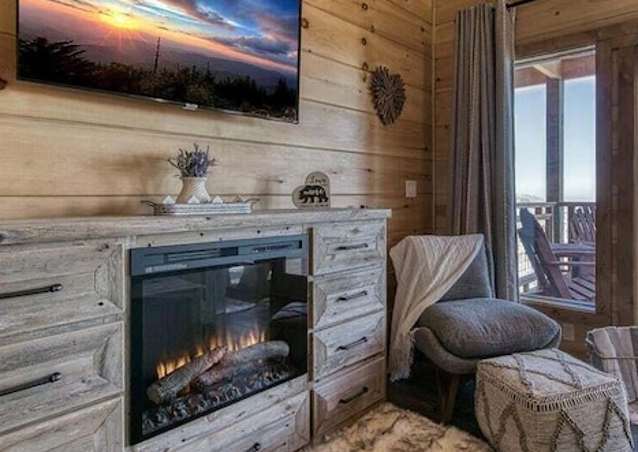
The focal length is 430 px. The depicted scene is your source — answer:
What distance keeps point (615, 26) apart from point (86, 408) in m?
3.23

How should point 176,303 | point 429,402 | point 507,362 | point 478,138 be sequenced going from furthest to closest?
point 478,138 > point 429,402 > point 507,362 > point 176,303

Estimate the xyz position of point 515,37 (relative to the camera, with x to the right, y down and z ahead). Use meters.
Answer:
(1.41, -1.35, 2.86)

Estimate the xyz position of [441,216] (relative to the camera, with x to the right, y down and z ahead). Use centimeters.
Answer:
(99, -8, 336)

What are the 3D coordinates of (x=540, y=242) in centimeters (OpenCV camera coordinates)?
(160, 12, 296)

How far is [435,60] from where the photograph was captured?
331 centimetres

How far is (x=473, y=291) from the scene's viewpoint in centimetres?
247

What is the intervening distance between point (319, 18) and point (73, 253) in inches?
73.8

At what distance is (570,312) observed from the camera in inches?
109

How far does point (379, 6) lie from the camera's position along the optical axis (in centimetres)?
284

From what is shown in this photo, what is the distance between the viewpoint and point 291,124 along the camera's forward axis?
2.35 meters

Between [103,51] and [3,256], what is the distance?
0.81m

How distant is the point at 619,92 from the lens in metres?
2.44

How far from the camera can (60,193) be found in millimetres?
1641

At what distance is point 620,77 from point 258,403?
8.94ft

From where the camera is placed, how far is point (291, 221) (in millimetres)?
1784

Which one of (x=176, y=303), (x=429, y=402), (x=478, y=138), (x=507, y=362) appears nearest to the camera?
(x=176, y=303)

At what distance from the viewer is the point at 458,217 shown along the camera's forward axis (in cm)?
295

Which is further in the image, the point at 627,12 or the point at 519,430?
the point at 627,12

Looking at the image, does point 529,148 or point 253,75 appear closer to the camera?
point 253,75

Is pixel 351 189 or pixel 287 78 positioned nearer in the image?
pixel 287 78

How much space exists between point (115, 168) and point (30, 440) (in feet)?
3.10

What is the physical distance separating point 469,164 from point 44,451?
2575 millimetres
